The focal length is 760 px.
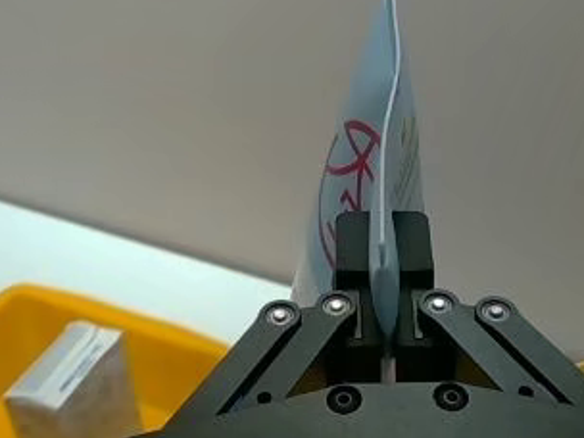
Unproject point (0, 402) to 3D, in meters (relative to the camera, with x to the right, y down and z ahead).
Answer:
(-0.191, 0.120, 0.528)

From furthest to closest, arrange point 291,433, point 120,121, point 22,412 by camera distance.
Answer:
point 120,121
point 22,412
point 291,433

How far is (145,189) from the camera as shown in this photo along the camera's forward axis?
0.659 m

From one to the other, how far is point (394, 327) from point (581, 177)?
0.359 m

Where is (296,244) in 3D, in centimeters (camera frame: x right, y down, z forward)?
(0.5, 2.0, 62.0)

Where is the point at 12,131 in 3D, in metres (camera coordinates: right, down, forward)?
(-0.249, -0.079, 0.689)

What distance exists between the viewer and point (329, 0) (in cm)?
48.6

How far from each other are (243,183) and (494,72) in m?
0.229

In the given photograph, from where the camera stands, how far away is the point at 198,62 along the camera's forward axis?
1.835 ft

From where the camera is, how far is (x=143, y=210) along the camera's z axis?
0.674 m

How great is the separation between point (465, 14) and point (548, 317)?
23.1cm

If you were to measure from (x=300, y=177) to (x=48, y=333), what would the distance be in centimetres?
20.6

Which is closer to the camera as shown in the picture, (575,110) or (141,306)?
(575,110)

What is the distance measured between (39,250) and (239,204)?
194mm

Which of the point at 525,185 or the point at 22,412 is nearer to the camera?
the point at 22,412

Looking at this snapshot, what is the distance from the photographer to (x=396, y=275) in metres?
0.160

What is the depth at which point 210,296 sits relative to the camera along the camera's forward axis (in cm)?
64.8

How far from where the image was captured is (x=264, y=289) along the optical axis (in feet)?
2.138

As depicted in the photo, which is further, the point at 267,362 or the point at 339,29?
the point at 339,29

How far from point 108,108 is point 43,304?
0.180 m

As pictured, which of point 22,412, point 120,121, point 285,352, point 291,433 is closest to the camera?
point 291,433

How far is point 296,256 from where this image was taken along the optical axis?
2.058 ft

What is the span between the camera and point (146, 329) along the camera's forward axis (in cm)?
50.0
